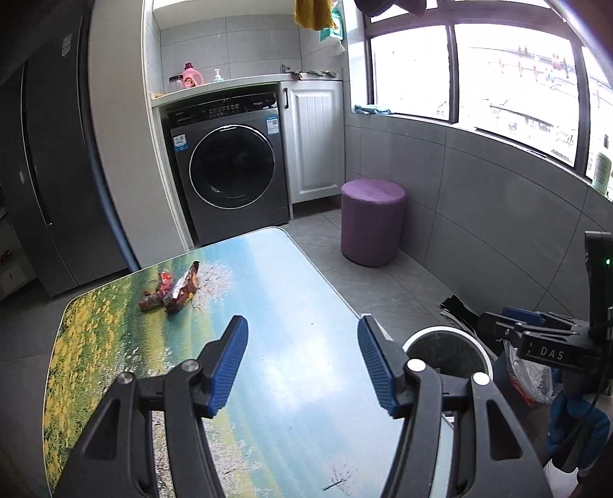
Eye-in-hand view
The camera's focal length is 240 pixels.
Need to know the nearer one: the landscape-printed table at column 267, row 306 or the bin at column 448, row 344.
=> The landscape-printed table.
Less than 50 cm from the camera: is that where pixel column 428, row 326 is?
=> no
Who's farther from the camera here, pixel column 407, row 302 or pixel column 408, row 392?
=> Pixel column 407, row 302 is deeper.
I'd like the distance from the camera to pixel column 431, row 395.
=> The camera is 5.7 cm from pixel column 431, row 395.
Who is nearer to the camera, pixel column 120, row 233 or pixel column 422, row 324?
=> That would be pixel column 422, row 324.
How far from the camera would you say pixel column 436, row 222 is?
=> Around 92.1 cm.
